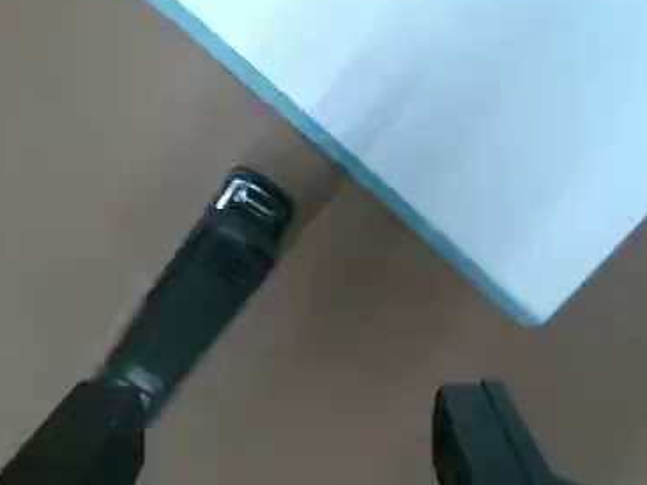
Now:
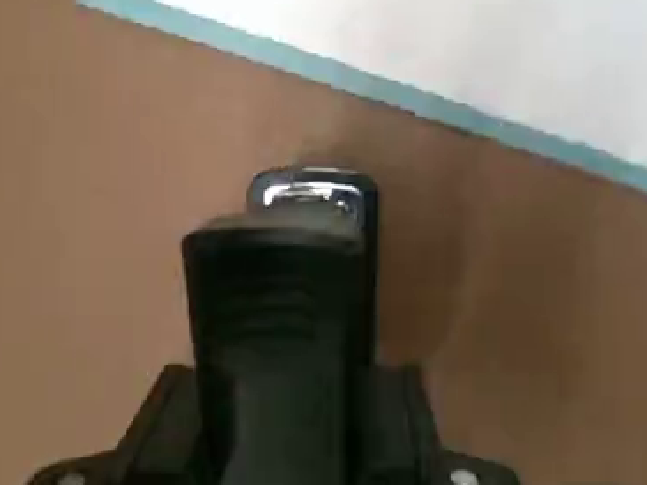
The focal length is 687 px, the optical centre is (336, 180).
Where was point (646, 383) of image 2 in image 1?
[371, 359]
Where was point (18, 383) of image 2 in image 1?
out of view
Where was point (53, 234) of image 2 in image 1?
out of view
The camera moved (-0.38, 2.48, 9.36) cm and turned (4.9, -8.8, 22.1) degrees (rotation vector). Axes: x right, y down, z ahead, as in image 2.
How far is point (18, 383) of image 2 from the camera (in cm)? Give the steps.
In image 1: out of view, so can't triangulate
Estimated depth ≈ 27.3 cm
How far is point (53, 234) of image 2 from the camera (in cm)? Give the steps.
In image 1: out of view, so can't triangulate
Estimated depth ≈ 26.6 cm
